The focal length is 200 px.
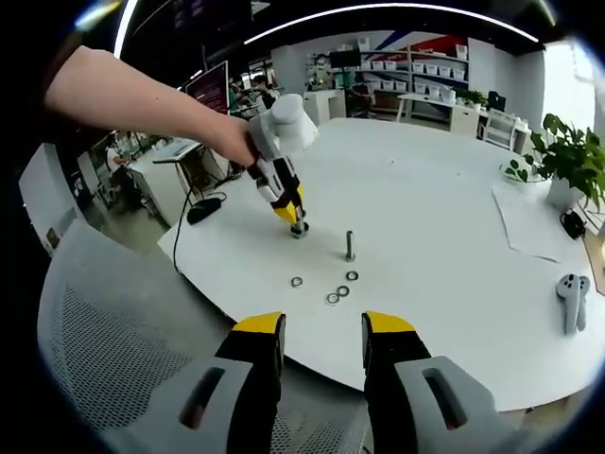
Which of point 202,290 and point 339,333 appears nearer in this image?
point 339,333

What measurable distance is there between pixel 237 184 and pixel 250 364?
0.590 meters

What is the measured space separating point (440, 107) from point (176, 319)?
5.545m

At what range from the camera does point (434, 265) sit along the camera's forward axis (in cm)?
27.4

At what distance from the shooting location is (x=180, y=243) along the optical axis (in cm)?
41.2

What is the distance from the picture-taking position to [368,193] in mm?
447

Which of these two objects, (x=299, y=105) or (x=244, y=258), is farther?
(x=244, y=258)

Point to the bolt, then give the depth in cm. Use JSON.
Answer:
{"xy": [350, 244], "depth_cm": 29.5}

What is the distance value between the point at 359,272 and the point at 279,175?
20.0 centimetres

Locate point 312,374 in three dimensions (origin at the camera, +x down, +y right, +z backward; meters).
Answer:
(0.183, 0.000, -0.191)

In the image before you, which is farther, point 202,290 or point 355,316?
point 202,290

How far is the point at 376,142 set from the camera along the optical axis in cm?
69.2

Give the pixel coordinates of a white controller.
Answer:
[570,305]

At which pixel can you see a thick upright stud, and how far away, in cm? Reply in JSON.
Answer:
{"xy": [300, 228], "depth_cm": 36.4}

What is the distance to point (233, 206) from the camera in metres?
0.494

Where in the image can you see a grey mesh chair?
(123, 350)

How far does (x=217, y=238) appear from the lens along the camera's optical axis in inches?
16.03

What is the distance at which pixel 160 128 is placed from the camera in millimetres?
170

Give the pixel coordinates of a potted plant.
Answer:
(567, 165)

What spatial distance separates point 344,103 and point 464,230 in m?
4.314

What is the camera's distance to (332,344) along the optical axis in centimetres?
21.7

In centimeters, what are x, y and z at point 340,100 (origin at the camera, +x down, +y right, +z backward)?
(-270.8, 62.0, -371.0)
